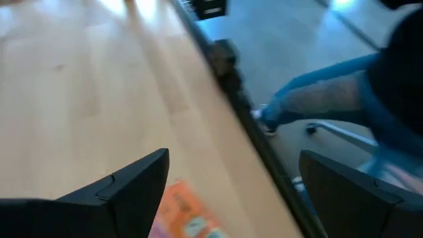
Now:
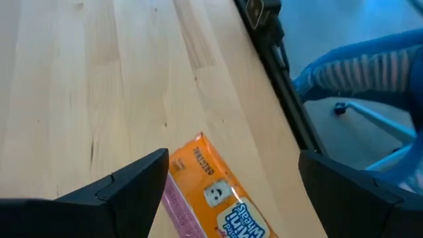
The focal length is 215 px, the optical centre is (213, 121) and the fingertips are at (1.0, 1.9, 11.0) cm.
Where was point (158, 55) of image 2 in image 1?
[136, 105]
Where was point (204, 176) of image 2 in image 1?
[183, 213]
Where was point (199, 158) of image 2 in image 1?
[178, 200]
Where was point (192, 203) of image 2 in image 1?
[174, 235]
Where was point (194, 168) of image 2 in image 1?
[174, 209]
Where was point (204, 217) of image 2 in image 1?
out of view
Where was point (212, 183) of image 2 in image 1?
[190, 219]
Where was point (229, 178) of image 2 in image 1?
[204, 213]
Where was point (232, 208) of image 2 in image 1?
[207, 237]
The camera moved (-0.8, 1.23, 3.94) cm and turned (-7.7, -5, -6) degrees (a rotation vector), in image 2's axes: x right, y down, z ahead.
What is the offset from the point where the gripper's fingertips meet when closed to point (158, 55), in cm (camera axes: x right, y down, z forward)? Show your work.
Match in image 1: (136, 105)
Lens distortion: small, but the shift is too small to rely on once the turn is undone
Estimated depth: about 30.3 cm
Right of the camera = (x - centre x) * depth / focal length = (158 - 213) * 30.3 / 215 = -7.8 cm
Down from the camera = (y - centre y) * depth / focal length = (55 - 121) * 30.3 / 215 = -9.3 cm
From the fingertips = (right, down, depth) - fingertips = (-7.8, -9.3, 30.3) - (1.0, 1.9, 11.0) = (-8.8, -11.2, 19.3) cm
If I closed now, would that point be between the fingertips? no
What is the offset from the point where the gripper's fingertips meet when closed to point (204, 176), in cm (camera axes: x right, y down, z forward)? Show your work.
Match in image 1: (183, 213)
Lens distortion: small
Without the rotation = (183, 213) rotated by (7.7, 5, 6) degrees = (195, 177)
Disparity in x = 195 - 204 = -9 px, too small to triangulate
Estimated depth: about 11.4 cm
Right of the camera = (x - centre x) * depth / focal length = (204 - 213) * 11.4 / 215 = -0.5 cm
Down from the camera = (y - centre y) * depth / focal length = (176 - 121) * 11.4 / 215 = 2.9 cm
From the fingertips = (right, down, depth) - fingertips = (-0.5, 2.9, 11.4) - (1.0, 1.9, 11.0) = (-1.5, 1.0, 0.4) cm
If I closed now, would that point be between the fingertips? maybe
